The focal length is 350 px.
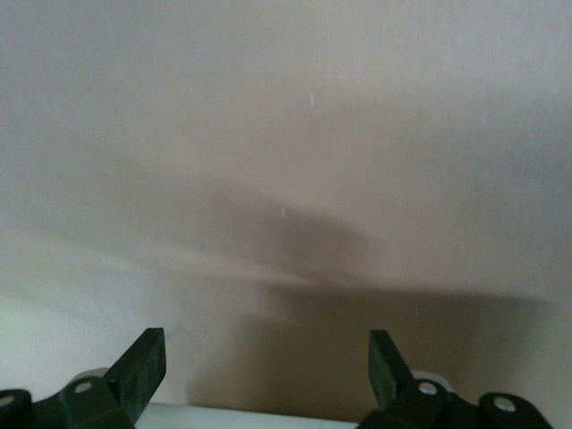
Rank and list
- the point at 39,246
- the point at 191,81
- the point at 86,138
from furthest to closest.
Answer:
the point at 39,246
the point at 86,138
the point at 191,81

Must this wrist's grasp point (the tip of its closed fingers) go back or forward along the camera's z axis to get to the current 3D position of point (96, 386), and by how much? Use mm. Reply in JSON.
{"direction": "back", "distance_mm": 60}

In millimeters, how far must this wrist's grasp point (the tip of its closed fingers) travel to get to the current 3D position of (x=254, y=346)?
68

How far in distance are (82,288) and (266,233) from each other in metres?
0.135

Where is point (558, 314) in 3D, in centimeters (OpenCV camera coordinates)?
(14.3, 5.1, 18.2)

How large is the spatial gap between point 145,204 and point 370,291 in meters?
0.132

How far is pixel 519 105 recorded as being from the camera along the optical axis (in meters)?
0.138

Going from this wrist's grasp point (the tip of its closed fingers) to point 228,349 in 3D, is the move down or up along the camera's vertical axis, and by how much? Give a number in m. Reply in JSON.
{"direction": "down", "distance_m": 0.026}

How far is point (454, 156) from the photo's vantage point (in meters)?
0.151

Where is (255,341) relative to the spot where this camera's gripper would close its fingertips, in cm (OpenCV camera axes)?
(-1.2, 1.8, 6.1)

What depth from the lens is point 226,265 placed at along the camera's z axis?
7.79 inches

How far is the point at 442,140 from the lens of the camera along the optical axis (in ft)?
0.486

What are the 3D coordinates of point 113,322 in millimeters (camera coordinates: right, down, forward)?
(-121, 71, 236)

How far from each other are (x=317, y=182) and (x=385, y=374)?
0.284ft

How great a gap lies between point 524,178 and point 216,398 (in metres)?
0.247

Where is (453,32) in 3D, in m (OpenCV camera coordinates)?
(0.062, -0.070, 0.129)

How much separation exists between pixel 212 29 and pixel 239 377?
8.56 inches

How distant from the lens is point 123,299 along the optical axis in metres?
0.224

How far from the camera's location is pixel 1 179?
0.630 feet

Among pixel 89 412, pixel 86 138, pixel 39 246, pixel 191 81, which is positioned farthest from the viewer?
pixel 39 246

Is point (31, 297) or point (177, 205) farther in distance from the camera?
point (31, 297)

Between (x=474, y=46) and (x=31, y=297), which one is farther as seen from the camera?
(x=31, y=297)

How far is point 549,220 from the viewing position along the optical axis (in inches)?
6.23

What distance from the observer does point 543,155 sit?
5.71 inches

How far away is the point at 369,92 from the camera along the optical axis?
14.3 cm

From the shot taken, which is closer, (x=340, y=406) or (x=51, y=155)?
(x=51, y=155)

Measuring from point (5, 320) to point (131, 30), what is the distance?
23.5 centimetres
